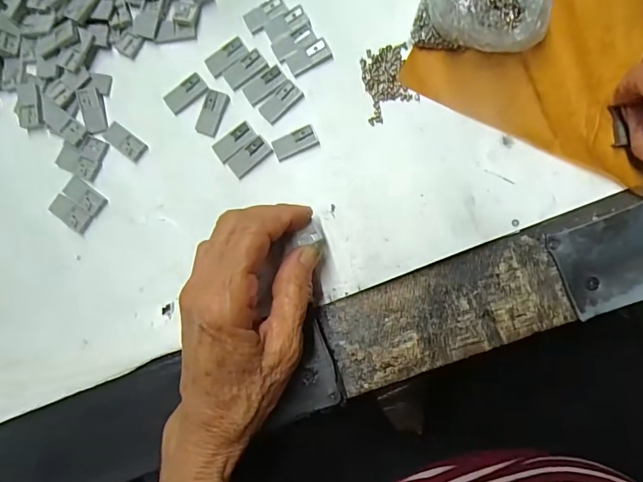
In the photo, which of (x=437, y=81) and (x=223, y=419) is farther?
(x=437, y=81)

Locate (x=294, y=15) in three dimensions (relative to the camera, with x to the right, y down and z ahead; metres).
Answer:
(-0.017, -0.144, 0.273)

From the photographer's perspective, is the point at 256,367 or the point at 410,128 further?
the point at 410,128

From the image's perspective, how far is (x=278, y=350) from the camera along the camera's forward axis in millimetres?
200

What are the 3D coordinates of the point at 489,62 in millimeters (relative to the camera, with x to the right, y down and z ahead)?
(103, -109, 261)

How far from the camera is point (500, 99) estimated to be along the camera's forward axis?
0.844 ft

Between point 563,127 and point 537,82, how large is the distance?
3.2 cm

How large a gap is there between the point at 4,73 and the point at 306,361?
26.8 centimetres

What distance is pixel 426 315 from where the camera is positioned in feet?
0.83

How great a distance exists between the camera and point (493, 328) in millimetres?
249

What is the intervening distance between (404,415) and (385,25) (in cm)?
39.0

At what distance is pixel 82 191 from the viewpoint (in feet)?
0.89

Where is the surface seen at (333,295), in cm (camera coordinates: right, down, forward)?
(0.7, 3.2, 25.3)

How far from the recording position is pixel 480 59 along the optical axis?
10.31 inches

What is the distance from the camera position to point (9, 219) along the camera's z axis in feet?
1.31

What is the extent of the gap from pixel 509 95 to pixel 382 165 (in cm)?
8.7

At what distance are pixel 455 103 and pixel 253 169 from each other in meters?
0.13

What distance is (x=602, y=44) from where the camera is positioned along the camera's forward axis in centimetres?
25.8

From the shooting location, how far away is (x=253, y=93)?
27.1 cm

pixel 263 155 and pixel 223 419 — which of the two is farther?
pixel 263 155

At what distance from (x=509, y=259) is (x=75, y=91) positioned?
0.948ft
